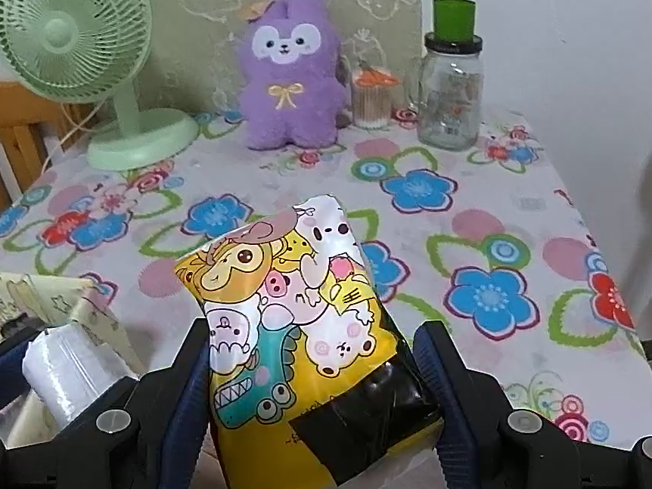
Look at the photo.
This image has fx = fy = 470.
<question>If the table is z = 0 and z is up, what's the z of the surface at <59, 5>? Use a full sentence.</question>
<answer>Measured up from the table, the surface at <59, 5> is at 24.2cm.</answer>
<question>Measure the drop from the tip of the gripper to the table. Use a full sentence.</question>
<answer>The fingertips are 17.4cm off the table.</answer>
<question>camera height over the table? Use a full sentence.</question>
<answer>The lens's height over the table is 27.8cm.</answer>
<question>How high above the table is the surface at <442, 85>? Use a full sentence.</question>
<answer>Measured up from the table, the surface at <442, 85> is at 8.6cm.</answer>
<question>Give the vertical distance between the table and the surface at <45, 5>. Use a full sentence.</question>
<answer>Relative to the table, the height of the surface at <45, 5> is 24.7cm.</answer>
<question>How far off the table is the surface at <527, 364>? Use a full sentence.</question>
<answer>Relative to the table, the height of the surface at <527, 364> is 0.0cm.</answer>
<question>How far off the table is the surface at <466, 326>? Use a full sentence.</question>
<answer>The surface at <466, 326> is 0.0cm above the table.</answer>
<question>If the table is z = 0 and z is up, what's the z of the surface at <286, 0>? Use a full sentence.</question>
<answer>The surface at <286, 0> is 17.6cm above the table.</answer>
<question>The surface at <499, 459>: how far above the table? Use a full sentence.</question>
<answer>The surface at <499, 459> is 20.0cm above the table.</answer>
